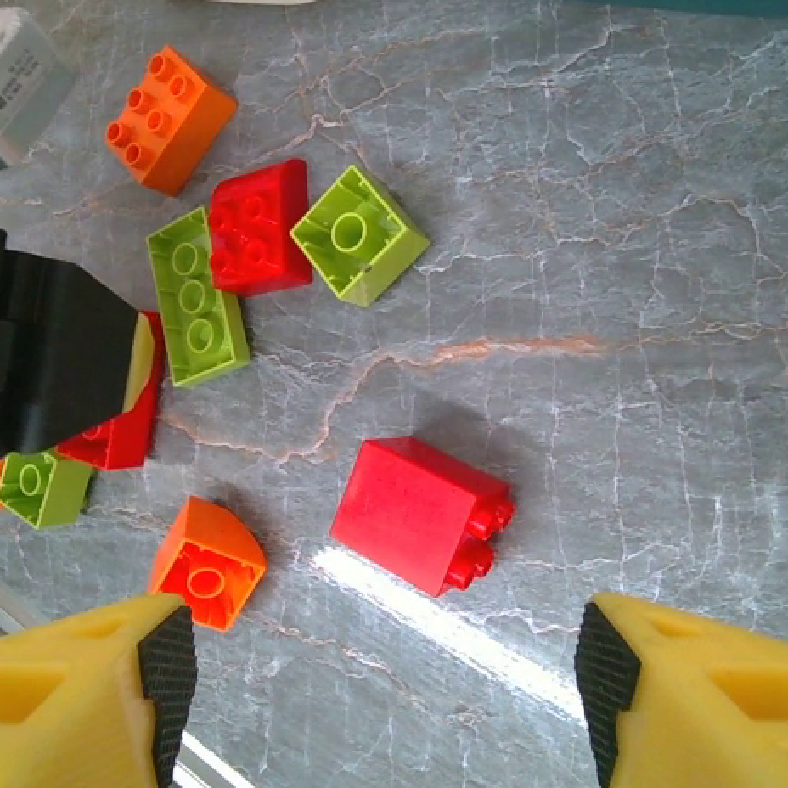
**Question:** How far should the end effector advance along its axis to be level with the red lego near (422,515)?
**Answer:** roughly 8.1cm

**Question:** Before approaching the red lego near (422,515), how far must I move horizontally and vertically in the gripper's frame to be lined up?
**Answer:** 1.1cm right, 4.4cm down

